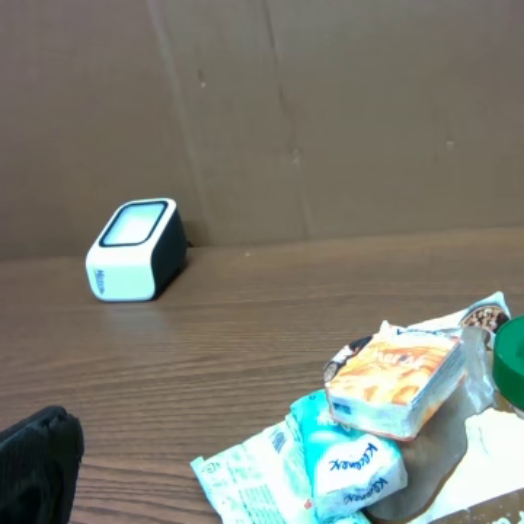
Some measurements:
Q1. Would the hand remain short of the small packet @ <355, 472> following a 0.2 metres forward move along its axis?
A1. nope

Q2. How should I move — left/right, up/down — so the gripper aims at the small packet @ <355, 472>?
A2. 0.015 metres right, 0.120 metres down

